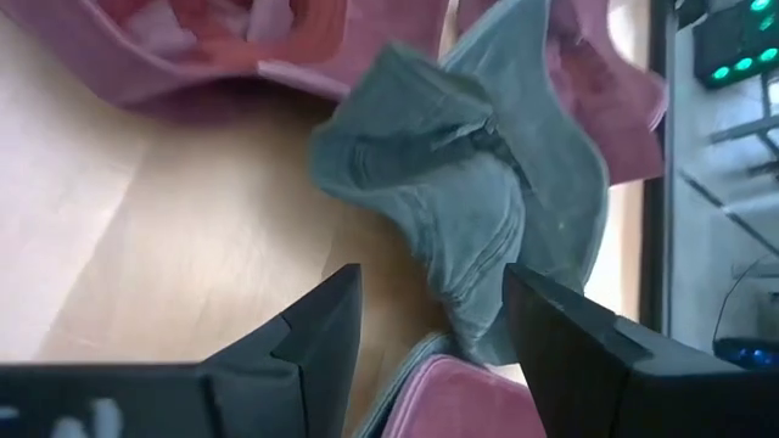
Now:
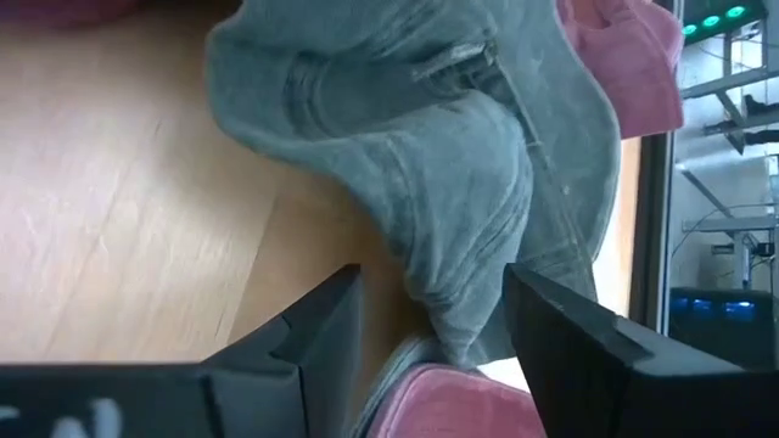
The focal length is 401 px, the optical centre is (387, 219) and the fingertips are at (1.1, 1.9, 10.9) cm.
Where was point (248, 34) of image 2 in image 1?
[331, 133]
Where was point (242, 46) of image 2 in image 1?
[329, 138]
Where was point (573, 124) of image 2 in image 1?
[568, 173]
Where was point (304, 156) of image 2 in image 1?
[362, 199]
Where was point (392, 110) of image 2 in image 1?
[417, 170]
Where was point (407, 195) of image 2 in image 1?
[426, 223]
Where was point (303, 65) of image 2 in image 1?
[361, 145]
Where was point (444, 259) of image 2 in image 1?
[454, 268]
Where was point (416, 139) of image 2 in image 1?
[432, 191]
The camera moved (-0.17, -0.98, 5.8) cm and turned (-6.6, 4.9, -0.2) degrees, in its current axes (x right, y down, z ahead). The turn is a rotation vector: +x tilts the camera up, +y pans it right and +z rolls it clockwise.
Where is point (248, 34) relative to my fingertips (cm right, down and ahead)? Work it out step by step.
In image 1: (331, 133)
Lens distortion: small
With the camera's turn undone = (331, 133) rotated by (6.6, -4.9, 0.2) degrees = (293, 81)
Parallax in y = 81 − 34 = 47 px
Pixels from centre = 81 − 219 = -138 px
Depth = (focal length × move down − pixels from centre × move ahead) ÷ parallax = (401 × (-0.98) − (-138) × 5.8) ÷ 47 = (-392.98 − (-800.4)) ÷ 47 = 407.42 ÷ 47 = 8.7 cm
Right of the camera = (x − centre x) × depth ÷ focal length = (248 − 387) × 8.7 ÷ 401 = -3.0 cm
Down from the camera = (y − centre y) × depth ÷ focal length = (34 − 219) × 8.7 ÷ 401 = -4.0 cm
From the fingertips = (right, down, depth) − fingertips = (-3.0, -4.0, 8.7) − (1.1, 1.9, 10.9) = (-4.1, -5.9, -2.2) cm
Between the fingers? no
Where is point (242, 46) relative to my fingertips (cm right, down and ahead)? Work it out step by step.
In image 1: (329, 138)
Lens distortion: small
With the camera's turn undone = (329, 138) rotated by (6.6, -4.9, 0.2) degrees = (291, 86)
Parallax in x = 291 − 242 = 49 px
Pixels from centre = 291 − 387 = -96 px
Depth = (focal length × move right − pixels from centre × move ahead) ÷ parallax = (401 × (-0.17) − (-96) × 5.8) ÷ 49 = (-68.17 − (-556.8)) ÷ 49 = 488.63 ÷ 49 = 10.0 cm
Right of the camera = (x − centre x) × depth ÷ focal length = (242 − 387) × 10.0 ÷ 401 = -3.6 cm
Down from the camera = (y − centre y) × depth ÷ focal length = (46 − 219) × 10.0 ÷ 401 = -4.3 cm
From the fingertips = (right, down, depth) − fingertips = (-3.6, -4.3, 10.0) − (1.1, 1.9, 10.9) = (-4.7, -6.2, -0.9) cm
Between the fingers? no
